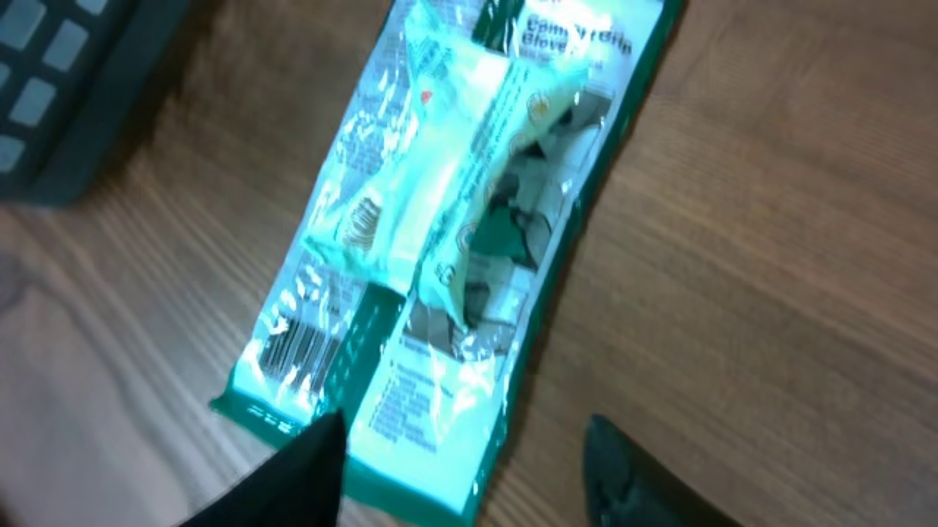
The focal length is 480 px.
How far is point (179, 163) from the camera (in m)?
0.29
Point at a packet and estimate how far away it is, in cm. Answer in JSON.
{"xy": [389, 234], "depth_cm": 18.9}
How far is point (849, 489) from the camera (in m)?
0.17
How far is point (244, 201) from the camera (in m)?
0.27
